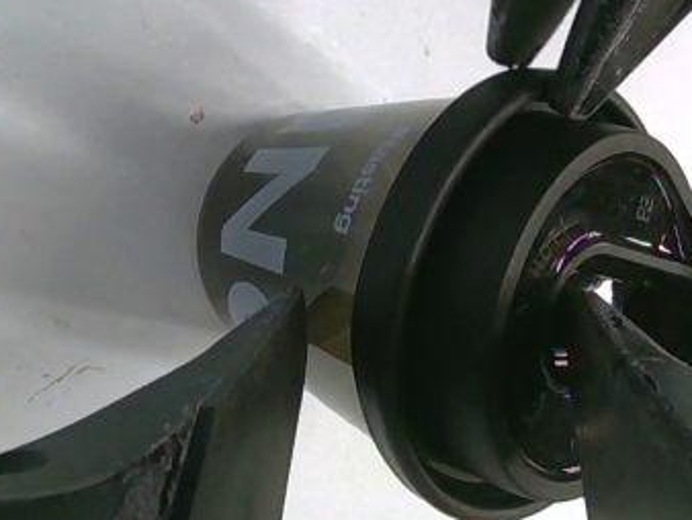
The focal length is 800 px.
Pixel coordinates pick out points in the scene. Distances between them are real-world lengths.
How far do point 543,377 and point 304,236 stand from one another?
0.056 metres

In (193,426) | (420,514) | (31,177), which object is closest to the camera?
(193,426)

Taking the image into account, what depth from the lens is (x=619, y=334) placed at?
11.5 cm

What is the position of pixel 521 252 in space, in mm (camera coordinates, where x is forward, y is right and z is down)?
(133, 30, -1)

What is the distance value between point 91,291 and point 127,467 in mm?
133

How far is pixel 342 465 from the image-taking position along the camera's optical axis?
26.0 centimetres

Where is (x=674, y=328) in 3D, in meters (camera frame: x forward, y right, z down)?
(0.171, 0.073, 0.015)

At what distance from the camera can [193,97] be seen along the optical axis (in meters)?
0.209

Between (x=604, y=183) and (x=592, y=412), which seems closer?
(x=592, y=412)

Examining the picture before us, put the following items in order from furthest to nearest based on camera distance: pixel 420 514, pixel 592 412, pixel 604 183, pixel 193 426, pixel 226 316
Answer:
1. pixel 420 514
2. pixel 226 316
3. pixel 604 183
4. pixel 592 412
5. pixel 193 426

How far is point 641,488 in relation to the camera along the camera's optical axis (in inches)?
3.63

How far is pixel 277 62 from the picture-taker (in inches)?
8.73

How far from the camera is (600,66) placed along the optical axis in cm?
13.4

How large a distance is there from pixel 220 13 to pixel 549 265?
0.378 ft

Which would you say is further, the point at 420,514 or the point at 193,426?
the point at 420,514

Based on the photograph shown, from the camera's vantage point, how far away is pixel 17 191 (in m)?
0.187

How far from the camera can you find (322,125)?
19.0 cm

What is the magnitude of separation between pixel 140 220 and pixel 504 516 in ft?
0.369

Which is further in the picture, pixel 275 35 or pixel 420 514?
pixel 420 514

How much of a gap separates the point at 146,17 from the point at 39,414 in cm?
9.8

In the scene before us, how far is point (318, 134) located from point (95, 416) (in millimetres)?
102

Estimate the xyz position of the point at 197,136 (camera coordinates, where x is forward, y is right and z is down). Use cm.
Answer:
(21.1, -3.8, -3.2)

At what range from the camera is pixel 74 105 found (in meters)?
0.191
